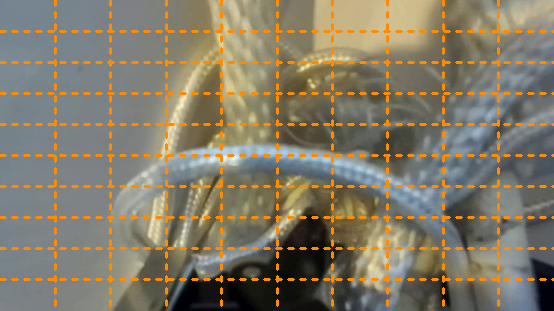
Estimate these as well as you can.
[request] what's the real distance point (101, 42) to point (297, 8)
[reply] About 2.8 inches.
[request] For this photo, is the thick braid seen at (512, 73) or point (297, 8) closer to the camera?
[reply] The thick braid seen at (512, 73).
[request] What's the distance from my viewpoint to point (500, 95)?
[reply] About 4.6 inches.
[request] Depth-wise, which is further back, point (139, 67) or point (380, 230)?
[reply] Point (139, 67).
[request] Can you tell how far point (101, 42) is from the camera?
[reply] About 5.4 inches.
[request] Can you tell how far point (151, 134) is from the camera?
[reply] About 6.7 inches.
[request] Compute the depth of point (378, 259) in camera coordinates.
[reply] About 4.9 inches.
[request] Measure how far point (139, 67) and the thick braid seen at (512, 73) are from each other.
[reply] About 4.1 inches.
